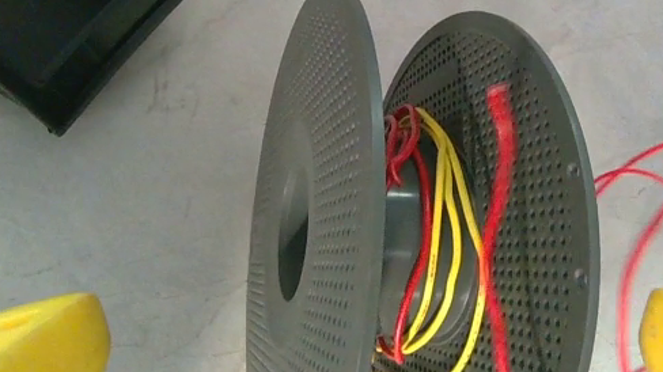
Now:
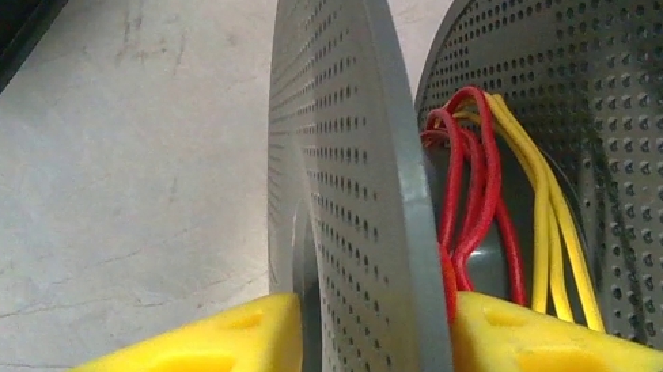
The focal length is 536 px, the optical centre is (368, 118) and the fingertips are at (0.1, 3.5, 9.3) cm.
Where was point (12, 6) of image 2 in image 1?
[89, 63]
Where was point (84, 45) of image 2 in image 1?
[123, 101]
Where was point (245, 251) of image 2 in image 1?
[242, 256]
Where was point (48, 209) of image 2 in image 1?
[89, 220]
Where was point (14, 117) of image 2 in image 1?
[69, 150]
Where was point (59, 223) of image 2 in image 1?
[97, 231]
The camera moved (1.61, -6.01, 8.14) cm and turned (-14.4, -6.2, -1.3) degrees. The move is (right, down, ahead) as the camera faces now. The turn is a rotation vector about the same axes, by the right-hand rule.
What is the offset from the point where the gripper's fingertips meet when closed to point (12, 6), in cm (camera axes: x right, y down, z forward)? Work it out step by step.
In image 1: (89, 63)
Lens distortion: small
With the camera's turn undone = (89, 63) rotated by (14.4, 6.2, 1.3) degrees = (148, -79)
Parallax in x = 148 - 12 = 136 px
Pixels from centre = 148 - 368 = -220 px
Depth = (focal length * move right - pixels from centre * move ahead) / parallax = (536 * 1.61 - (-220) * 8.14) / 136 = (862.96 - (-1790.8)) / 136 = 2653.76 / 136 = 19.5 cm
Right of the camera: about -13.1 cm
Down from the camera: about -4.2 cm
Offset = (right, down, depth) - fingertips = (-13.1, -4.2, 19.5) - (0.1, 3.5, 9.3) = (-13.2, -7.7, 10.2) cm
Between the fingers? no
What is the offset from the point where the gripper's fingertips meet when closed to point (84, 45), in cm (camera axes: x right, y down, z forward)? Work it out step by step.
In image 1: (123, 101)
Lens distortion: small
With the camera's turn undone = (123, 101) rotated by (14.4, 6.2, 1.3) degrees = (184, -39)
Parallax in x = 184 - 84 = 100 px
Pixels from centre = 184 - 368 = -184 px
Depth = (focal length * move right - pixels from centre * move ahead) / parallax = (536 * 1.61 - (-184) * 8.14) / 100 = (862.96 - (-1497.76)) / 100 = 2360.72 / 100 = 23.6 cm
Right of the camera = (x - centre x) * depth / focal length = (84 - 368) * 23.6 / 536 = -12.5 cm
Down from the camera = (y - centre y) * depth / focal length = (45 - 118) * 23.6 / 536 = -3.2 cm
Offset = (right, down, depth) - fingertips = (-12.5, -3.2, 23.6) - (0.1, 3.5, 9.3) = (-12.6, -6.7, 14.3) cm
Between the fingers? no
